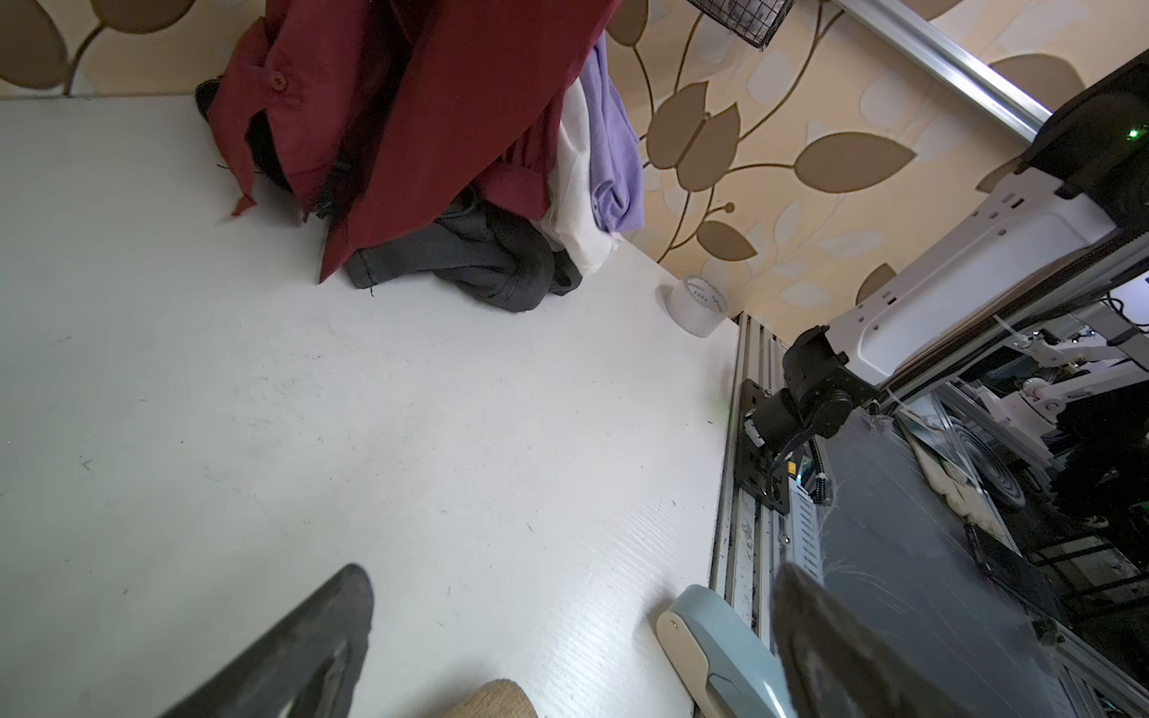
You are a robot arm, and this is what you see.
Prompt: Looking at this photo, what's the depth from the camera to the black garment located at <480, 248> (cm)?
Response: 43.8 centimeters

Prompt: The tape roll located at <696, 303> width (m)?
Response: 0.086 meters

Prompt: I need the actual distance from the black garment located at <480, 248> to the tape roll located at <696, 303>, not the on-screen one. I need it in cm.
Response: 32.5 centimeters

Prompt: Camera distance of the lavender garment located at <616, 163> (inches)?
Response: 14.9 inches

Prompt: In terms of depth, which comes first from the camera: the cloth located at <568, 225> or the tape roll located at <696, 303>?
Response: the cloth

